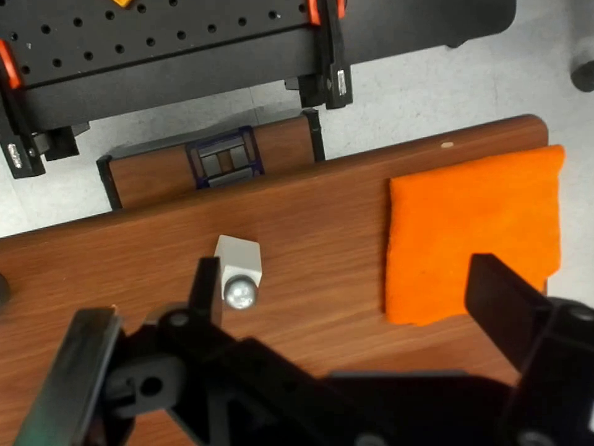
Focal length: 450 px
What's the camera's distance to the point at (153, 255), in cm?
37.9 cm.
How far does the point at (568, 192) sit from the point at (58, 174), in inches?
53.9 in.
